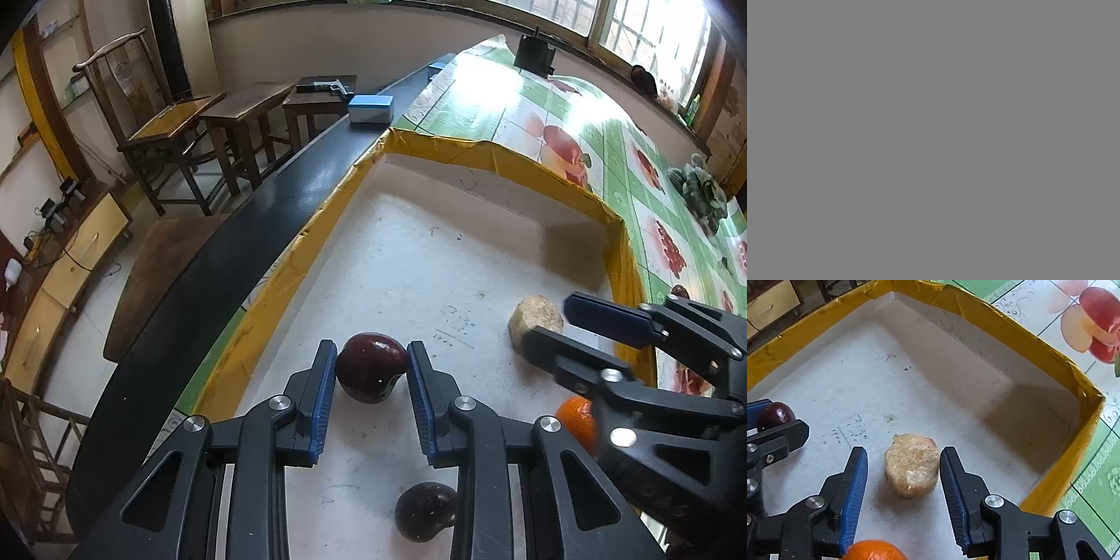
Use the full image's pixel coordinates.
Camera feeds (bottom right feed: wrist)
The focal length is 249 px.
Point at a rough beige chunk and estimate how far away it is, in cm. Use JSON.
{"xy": [911, 470], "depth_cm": 10.8}
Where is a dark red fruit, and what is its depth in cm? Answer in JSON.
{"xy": [778, 414], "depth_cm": 14.2}
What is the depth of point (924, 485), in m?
0.11
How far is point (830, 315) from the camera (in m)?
0.18
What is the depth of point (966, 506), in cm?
7.4
